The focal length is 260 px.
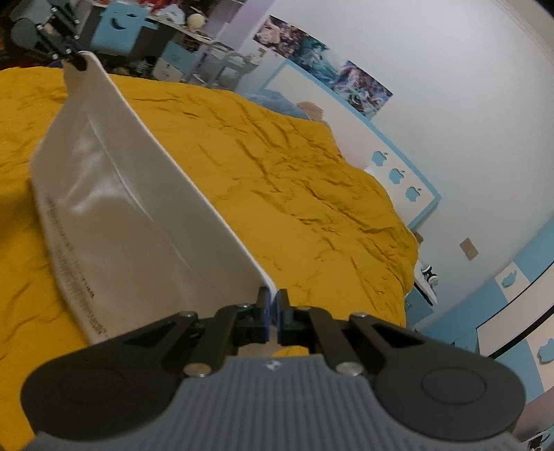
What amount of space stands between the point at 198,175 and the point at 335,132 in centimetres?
138.2

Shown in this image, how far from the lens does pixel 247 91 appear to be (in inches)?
82.76

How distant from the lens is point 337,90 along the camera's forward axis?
5.812 ft

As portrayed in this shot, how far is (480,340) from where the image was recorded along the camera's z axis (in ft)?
3.876

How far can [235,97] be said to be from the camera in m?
1.321

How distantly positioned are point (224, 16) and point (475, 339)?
3346 mm

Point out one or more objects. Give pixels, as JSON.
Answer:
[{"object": "garment", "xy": [131, 207]}]

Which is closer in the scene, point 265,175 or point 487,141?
point 265,175

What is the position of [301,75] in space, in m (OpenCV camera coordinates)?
(0.217, -1.282, 1.831)

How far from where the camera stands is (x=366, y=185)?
145.2 cm

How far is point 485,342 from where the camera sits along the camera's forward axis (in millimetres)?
1125

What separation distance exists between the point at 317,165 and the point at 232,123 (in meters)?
0.512

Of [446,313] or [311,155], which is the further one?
[446,313]

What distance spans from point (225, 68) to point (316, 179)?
4.640ft

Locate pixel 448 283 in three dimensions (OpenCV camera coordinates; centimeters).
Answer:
(140.3, 40.0, 174.0)

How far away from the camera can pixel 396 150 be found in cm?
166.3

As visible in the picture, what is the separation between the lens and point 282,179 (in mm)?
1152
